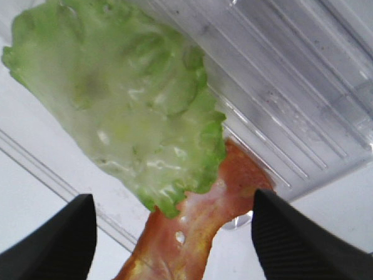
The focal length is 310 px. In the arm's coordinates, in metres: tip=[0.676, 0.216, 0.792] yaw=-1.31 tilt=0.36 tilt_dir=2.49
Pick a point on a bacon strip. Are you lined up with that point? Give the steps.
Bacon strip: at (191, 228)
Where the gripper would land: (186, 173)
Error right in the image ≈ 0.003 m
Error up in the image ≈ -0.052 m
Image right, in the arm's axes = (cos(yaw), sin(yaw)) = (cos(-1.31), sin(-1.31)) = (0.258, -0.966)
Image up, in the arm's axes = (-sin(yaw), cos(yaw)) = (0.966, 0.258)
Move = error right × image right + error up × image up = 0.003 × (0.258, -0.966) + (-0.052) × (0.966, 0.258) = (-0.049, -0.016) m
Goal = tip + move = (0.676, 0.216) + (-0.049, -0.016) = (0.627, 0.200) m
Distance to move = √((-0.049)² + (-0.016)²) = 0.052 m
Lined up (within 0.02 m)? 0.052 ≥ 0.02, so no
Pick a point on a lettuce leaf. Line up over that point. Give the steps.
Lettuce leaf: at (136, 102)
Where the gripper would land: (186, 173)
Error right in the image ≈ -0.025 m
Error up in the image ≈ 0.031 m
Image right, in the arm's axes = (cos(yaw), sin(yaw)) = (cos(-1.31), sin(-1.31)) = (0.258, -0.966)
Image up, in the arm's axes = (-sin(yaw), cos(yaw)) = (0.966, 0.258)
Move = error right × image right + error up × image up = -0.025 × (0.258, -0.966) + 0.031 × (0.966, 0.258) = (0.023, 0.032) m
Goal = tip + move = (0.676, 0.216) + (0.023, 0.032) = (0.699, 0.248) m
Distance to move = √(0.023² + 0.032²) = 0.039 m
Lined up already (within 0.02 m)? 0.039 ≥ 0.02, so no
